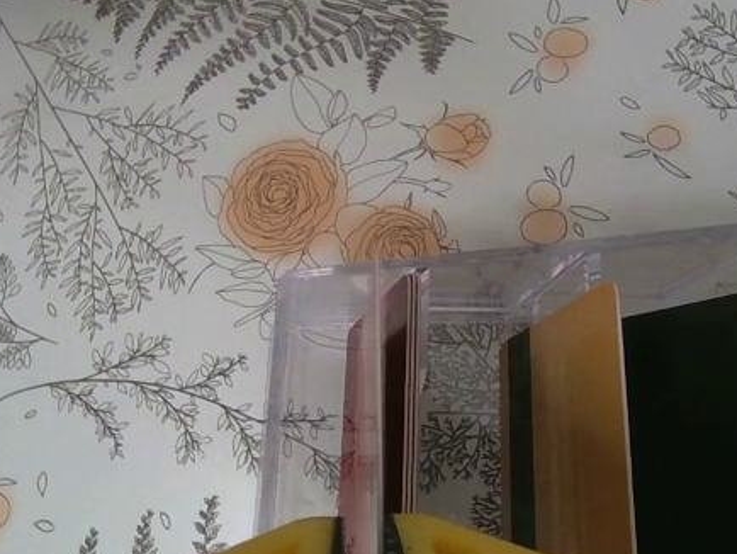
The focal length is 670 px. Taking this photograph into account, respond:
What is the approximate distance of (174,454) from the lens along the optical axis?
189 mm

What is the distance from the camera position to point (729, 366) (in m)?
0.11

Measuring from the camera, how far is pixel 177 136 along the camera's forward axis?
0.741 feet

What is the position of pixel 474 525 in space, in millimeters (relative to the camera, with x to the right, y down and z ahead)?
(27, 63, 165)

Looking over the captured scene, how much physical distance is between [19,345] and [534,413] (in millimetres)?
165

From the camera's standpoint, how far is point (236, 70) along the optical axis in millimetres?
229

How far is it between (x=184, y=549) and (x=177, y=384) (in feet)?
0.15

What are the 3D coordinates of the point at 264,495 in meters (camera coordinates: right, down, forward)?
(-0.029, 0.060, 0.179)

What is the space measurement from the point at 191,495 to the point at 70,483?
0.04 meters

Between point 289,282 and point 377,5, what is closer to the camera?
point 289,282

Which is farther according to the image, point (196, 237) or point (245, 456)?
point (196, 237)

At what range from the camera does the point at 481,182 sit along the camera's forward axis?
196 millimetres

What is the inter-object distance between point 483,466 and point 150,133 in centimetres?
15.5

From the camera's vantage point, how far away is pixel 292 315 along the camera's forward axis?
194 mm

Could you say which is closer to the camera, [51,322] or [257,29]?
[51,322]

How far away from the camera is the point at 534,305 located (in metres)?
0.18

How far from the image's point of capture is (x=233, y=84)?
228 mm

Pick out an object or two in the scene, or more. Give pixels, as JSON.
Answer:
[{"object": "clear plastic box", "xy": [540, 252]}, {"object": "thin red plastic card", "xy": [393, 398]}]
